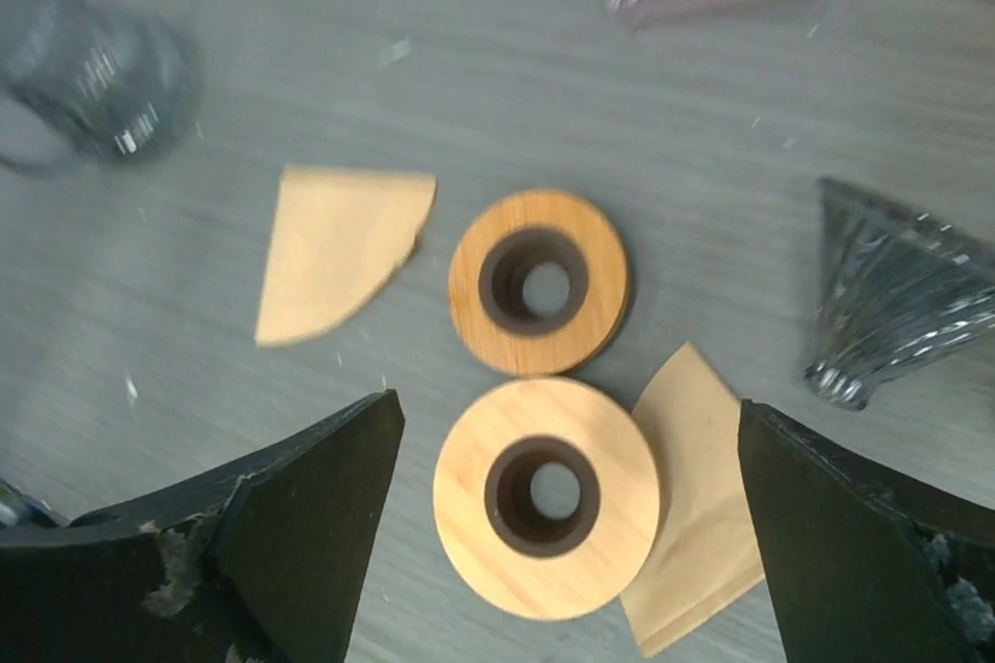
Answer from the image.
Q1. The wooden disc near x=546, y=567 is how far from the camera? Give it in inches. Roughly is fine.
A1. 12 inches

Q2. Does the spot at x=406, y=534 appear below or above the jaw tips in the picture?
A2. below

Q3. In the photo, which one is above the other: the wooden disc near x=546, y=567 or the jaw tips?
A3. the jaw tips

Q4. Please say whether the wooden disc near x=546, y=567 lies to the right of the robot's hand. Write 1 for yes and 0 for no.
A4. 0

